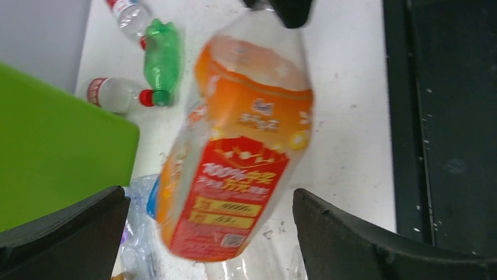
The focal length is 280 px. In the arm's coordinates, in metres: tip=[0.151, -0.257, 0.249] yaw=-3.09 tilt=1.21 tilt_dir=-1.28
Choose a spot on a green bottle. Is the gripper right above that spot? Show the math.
Green bottle: at (162, 42)
Spot straight below the gripper: (220, 195)
Offset right in the image ≈ -0.239 m
Offset up in the image ≈ 0.316 m
Image right, in the arm's axes = (cos(yaw), sin(yaw)) = (cos(-3.09), sin(-3.09)) = (-0.999, -0.052)
Image up, in the arm's axes = (-sin(yaw), cos(yaw)) = (0.052, -0.999)
Move = offset right × image right + offset up × image up = -0.239 × (-0.999, -0.052) + 0.316 × (0.052, -0.999) = (0.255, -0.303) m
New position = tip + move = (0.151, -0.257) + (0.255, -0.303) = (0.406, -0.560) m
Length of the move = √(0.255² + (-0.303)²) = 0.396 m
Lined up (within 0.02 m)? 0.396 ≥ 0.02, so no
